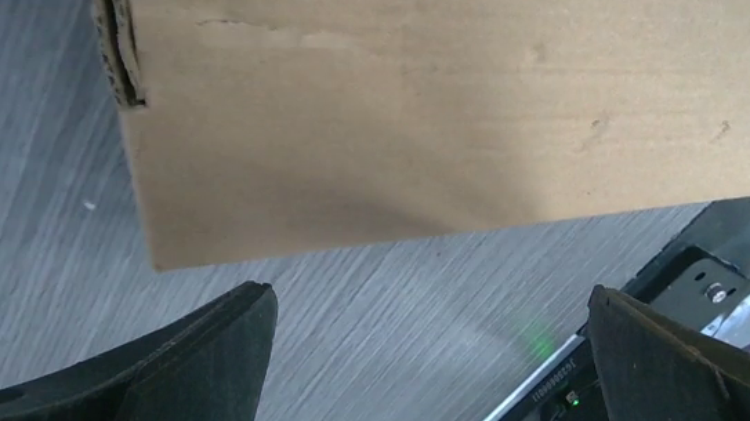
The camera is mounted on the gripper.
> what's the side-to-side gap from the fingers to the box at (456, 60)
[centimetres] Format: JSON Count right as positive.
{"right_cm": 0.6}
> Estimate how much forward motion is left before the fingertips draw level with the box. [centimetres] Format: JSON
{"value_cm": 1.6}
